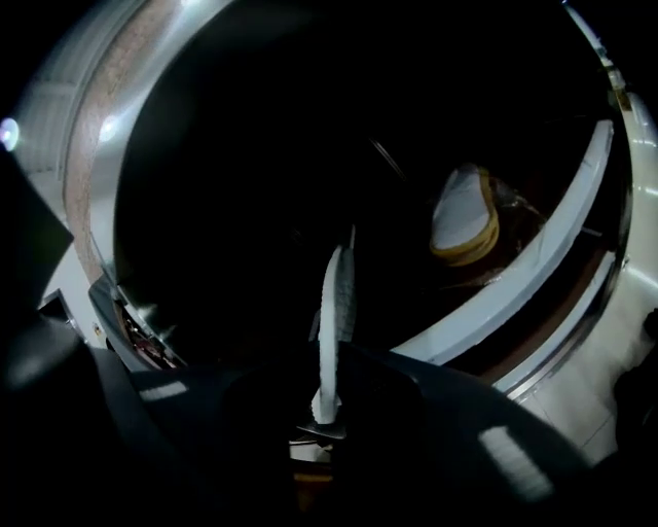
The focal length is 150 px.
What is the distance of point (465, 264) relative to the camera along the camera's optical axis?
4.90 inches

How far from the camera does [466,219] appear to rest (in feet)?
0.413

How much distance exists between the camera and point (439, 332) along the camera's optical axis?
0.104 metres

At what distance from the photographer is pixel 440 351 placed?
9.5 centimetres

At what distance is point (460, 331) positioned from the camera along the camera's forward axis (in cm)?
9.3

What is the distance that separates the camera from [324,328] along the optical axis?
0.341 ft

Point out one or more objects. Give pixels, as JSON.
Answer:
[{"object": "thin white slipper", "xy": [338, 289]}]

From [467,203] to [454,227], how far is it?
0.037 metres

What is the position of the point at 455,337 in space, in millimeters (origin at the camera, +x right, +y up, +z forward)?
(95, -55, 93)

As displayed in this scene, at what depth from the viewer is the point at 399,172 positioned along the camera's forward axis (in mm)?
356

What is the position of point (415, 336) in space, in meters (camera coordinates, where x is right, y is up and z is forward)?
(0.074, -0.062, 0.118)

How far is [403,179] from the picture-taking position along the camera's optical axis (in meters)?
0.361
